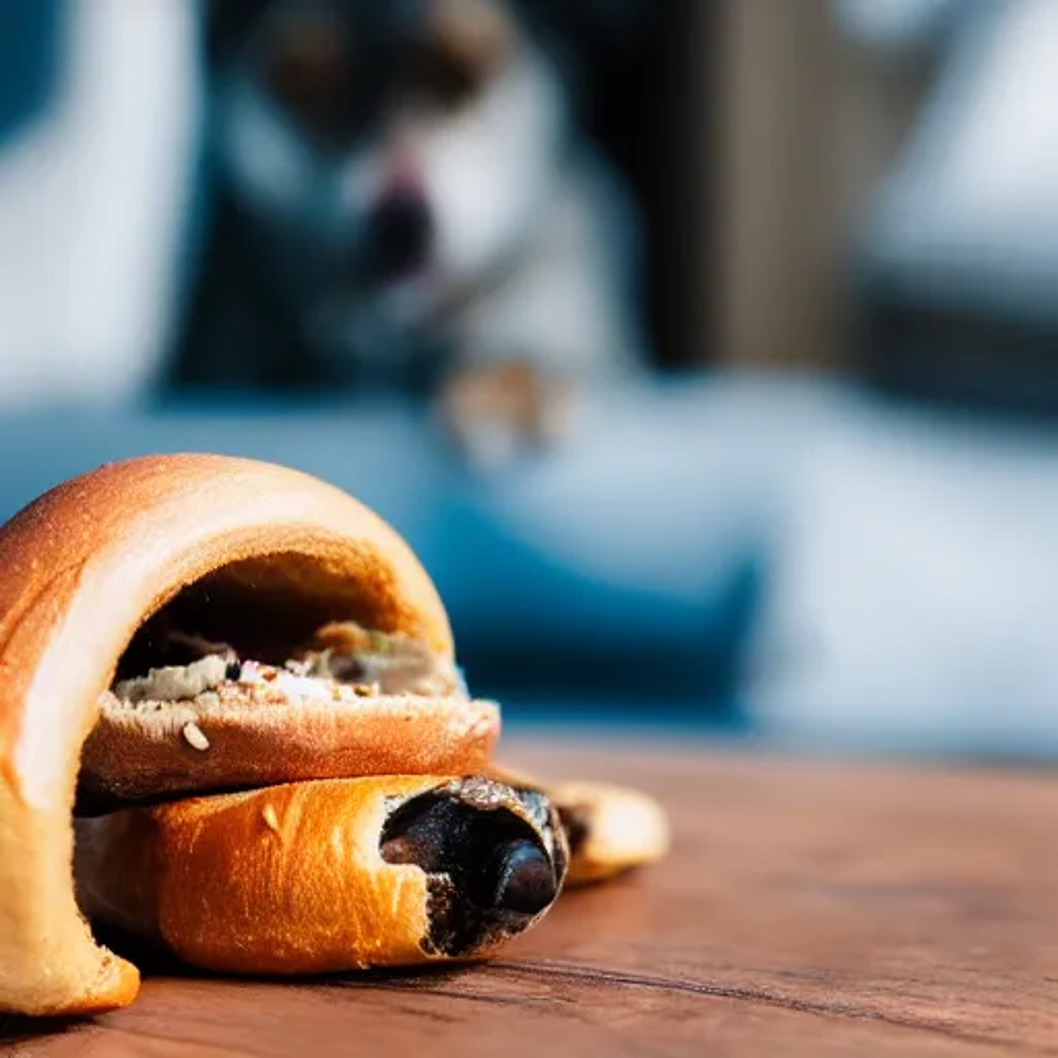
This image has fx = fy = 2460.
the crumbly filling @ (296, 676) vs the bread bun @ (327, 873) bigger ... The bread bun
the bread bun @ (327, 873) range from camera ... 18 in
